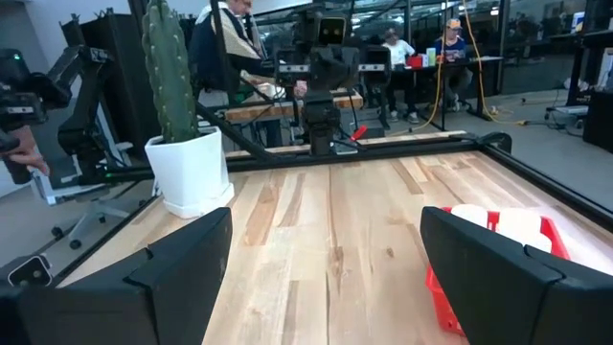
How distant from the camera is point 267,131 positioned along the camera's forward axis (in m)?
2.021

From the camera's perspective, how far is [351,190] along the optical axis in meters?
0.599

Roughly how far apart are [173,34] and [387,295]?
19.16 inches

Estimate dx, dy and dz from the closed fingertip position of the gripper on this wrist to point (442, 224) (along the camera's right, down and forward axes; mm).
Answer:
(31, -2, -16)

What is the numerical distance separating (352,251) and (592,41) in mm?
4380

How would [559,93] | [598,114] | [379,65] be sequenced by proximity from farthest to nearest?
[559,93] > [598,114] > [379,65]

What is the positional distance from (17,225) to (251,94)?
2.426 meters

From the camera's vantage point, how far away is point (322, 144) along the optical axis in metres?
0.753

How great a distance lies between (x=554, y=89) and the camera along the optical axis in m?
4.420

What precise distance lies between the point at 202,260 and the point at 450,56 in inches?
178.32

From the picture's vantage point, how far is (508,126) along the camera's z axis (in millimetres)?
3785

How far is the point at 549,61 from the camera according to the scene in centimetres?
432.8

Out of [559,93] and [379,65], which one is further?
[559,93]

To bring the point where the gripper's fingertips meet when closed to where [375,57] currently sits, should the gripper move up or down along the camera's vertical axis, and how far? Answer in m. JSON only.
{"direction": "up", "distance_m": 0.200}

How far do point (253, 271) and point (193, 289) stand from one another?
34.1cm

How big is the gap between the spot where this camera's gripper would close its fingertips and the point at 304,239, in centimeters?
35.8

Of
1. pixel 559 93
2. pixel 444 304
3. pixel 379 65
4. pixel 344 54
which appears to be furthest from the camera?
pixel 559 93

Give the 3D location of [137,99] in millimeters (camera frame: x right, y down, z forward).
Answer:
(-1689, -713, 3129)

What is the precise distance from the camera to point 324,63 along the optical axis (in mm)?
462

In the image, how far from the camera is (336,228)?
0.476 m

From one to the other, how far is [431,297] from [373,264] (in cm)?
7.9

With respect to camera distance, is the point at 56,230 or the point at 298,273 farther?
the point at 56,230

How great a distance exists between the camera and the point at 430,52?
3.879m

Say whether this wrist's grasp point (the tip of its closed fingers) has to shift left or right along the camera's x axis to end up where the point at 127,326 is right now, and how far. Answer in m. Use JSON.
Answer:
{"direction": "left", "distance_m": 0.041}

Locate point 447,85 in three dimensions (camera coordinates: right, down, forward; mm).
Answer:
(1928, -1134, 4187)

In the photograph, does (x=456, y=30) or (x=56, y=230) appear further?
(x=456, y=30)

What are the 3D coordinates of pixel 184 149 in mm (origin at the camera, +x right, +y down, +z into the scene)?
(-200, -35, 517)
